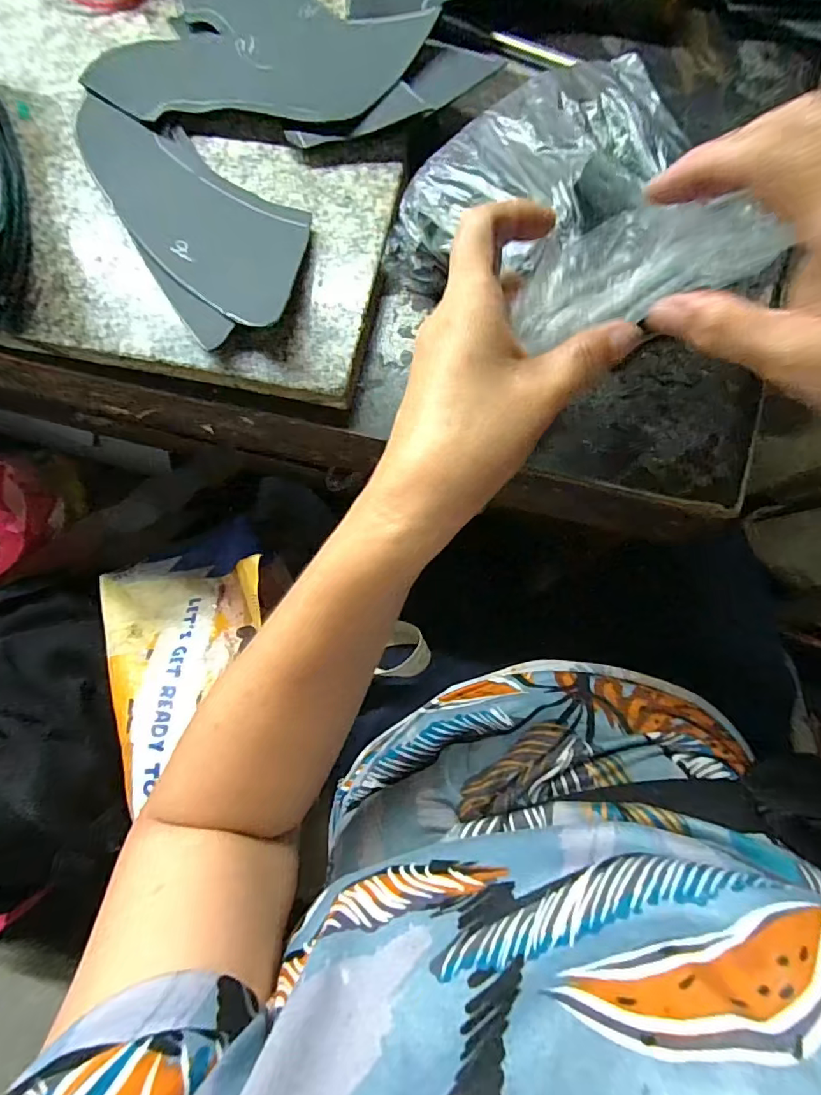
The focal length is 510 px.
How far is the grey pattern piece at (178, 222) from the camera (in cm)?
29.3
